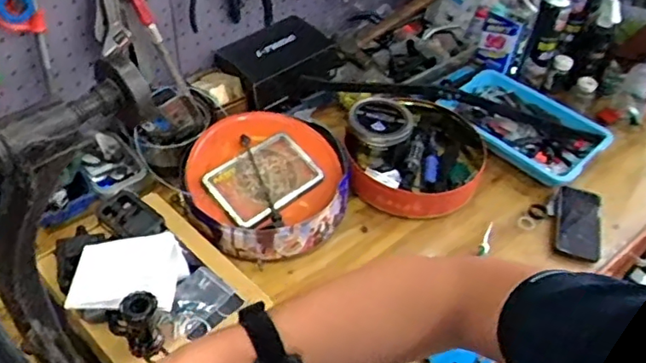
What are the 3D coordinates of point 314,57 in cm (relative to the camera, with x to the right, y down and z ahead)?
(-1.7, -26.5, 123.3)

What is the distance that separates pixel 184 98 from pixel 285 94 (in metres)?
0.220

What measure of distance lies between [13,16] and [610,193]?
1.148 meters

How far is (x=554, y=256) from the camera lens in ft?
3.504

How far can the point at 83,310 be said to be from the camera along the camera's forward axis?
82.1cm

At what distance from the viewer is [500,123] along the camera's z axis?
1.307m

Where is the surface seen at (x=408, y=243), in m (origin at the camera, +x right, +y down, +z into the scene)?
(0.163, 0.118, 1.100)

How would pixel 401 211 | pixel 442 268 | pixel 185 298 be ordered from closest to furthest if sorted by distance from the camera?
pixel 442 268, pixel 185 298, pixel 401 211

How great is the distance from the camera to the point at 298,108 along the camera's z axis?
1.217 metres

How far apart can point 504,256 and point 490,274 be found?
25.00 inches

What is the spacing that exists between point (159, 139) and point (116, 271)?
12.90 inches

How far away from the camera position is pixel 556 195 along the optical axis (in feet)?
3.883

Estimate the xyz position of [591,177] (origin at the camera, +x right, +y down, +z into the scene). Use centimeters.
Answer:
(56.9, -0.8, 122.1)

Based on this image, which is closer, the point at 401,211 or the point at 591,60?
the point at 401,211

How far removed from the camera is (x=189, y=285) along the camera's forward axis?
87.1 cm

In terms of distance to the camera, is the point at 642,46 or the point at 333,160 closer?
the point at 333,160

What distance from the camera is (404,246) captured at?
1.096 m

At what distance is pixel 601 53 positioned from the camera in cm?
145.0

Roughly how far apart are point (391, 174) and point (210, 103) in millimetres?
384

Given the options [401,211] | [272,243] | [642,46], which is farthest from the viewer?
[642,46]

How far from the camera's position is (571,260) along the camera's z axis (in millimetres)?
1067

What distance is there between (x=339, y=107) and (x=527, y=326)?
0.962 m

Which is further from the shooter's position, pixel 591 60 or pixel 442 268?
pixel 591 60
